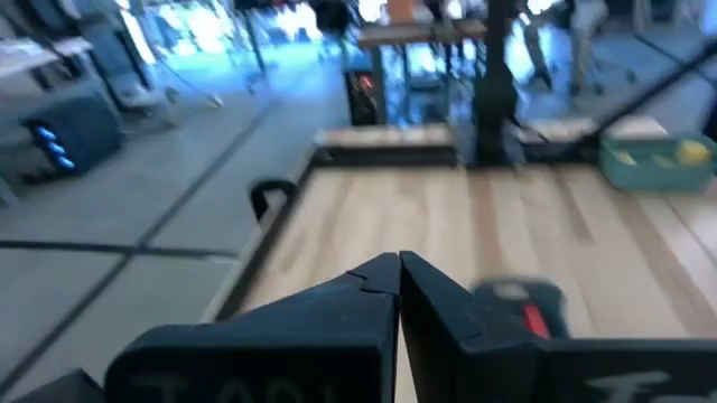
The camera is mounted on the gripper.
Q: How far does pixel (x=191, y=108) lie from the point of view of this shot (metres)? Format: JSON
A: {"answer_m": 3.9}
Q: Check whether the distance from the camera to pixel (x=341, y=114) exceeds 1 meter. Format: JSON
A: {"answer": true}
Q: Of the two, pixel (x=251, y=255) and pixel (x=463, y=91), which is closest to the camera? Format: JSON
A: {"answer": "pixel (x=251, y=255)"}
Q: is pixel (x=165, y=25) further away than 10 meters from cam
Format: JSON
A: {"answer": false}
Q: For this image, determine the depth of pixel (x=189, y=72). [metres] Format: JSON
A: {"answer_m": 4.7}
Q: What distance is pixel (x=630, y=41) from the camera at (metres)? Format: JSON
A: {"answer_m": 3.8}
